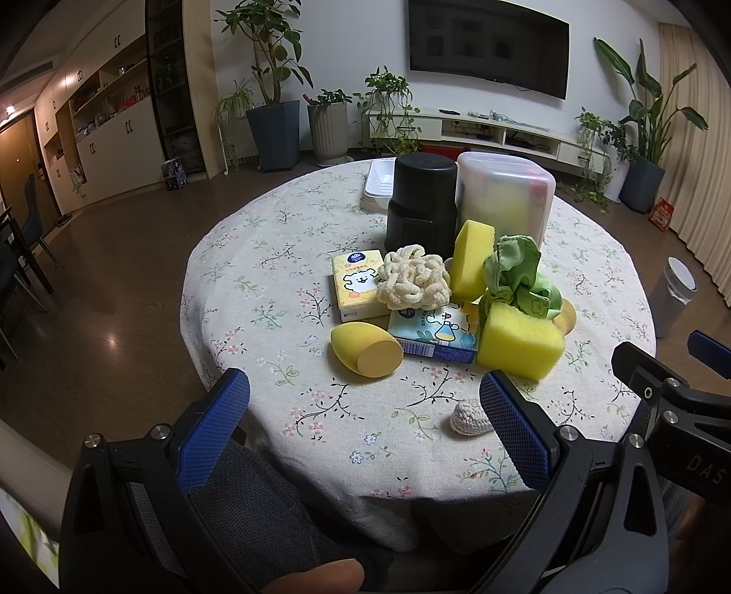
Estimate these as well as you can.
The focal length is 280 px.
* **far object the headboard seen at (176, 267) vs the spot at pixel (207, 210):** Not in view
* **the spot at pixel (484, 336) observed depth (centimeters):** 19.3
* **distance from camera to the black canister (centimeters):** 27.4
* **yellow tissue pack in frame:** Yes
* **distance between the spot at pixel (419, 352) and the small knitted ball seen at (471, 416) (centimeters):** 7.4
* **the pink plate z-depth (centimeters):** Not found
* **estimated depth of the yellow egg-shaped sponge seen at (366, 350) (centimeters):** 19.5
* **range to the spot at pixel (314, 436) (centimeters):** 17.9
